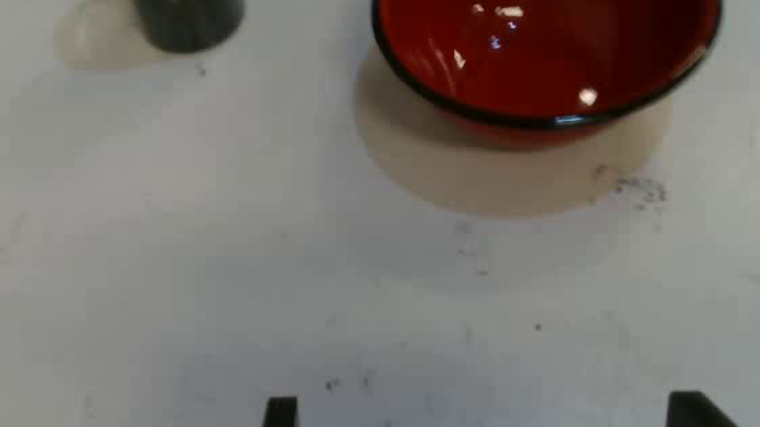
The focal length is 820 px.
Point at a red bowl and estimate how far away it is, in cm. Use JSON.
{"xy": [540, 46], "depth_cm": 43.3}
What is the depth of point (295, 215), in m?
0.412
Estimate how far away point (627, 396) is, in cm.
34.3
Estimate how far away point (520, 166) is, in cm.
40.6
